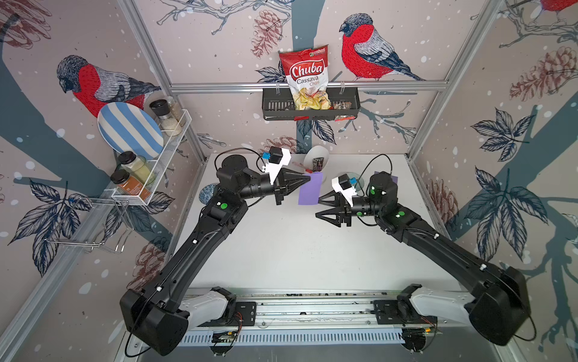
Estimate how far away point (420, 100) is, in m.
1.060
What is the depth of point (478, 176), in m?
0.823
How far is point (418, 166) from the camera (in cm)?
123.3
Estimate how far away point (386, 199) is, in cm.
56.8
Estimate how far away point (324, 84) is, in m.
0.875
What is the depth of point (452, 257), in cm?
46.8
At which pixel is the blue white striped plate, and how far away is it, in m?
(136, 132), 0.743 m
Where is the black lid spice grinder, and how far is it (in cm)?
(160, 108), 79.6 cm
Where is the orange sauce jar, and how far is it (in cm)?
(132, 185), 63.0 cm
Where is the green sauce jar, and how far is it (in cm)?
(137, 166), 65.8 cm
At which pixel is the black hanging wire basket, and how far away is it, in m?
(278, 103), 0.961 m
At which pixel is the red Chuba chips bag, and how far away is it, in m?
(306, 71), 0.815 m
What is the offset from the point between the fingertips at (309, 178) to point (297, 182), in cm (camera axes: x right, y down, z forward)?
-3.0, 1.2, 0.2
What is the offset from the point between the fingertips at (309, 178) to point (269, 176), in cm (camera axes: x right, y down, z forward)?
-10.4, -0.6, -3.0
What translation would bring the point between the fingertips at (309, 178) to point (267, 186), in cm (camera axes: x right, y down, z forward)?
-10.7, 2.0, -4.1
